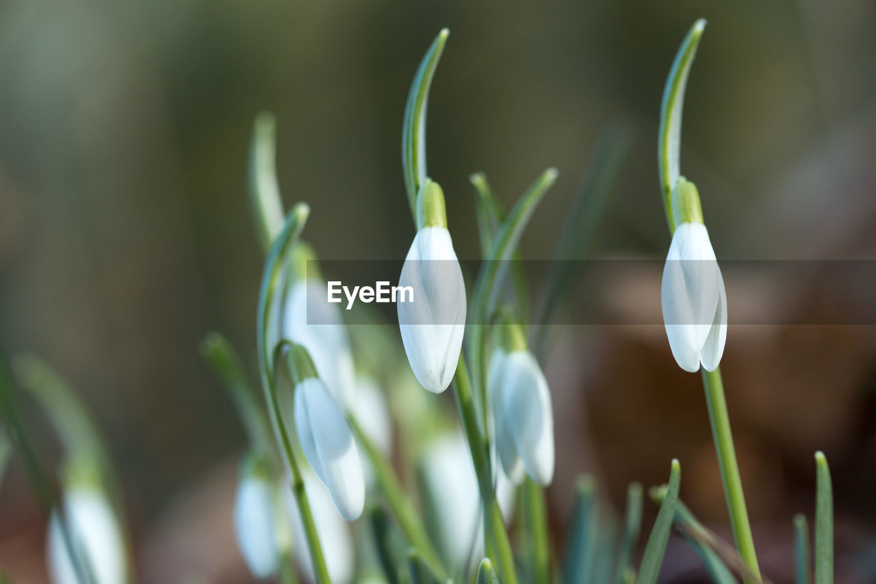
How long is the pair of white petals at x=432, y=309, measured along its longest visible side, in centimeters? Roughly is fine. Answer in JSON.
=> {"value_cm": 2}
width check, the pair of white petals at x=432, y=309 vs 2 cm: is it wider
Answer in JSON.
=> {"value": false}
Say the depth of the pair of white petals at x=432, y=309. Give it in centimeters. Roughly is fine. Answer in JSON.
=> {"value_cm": 14}
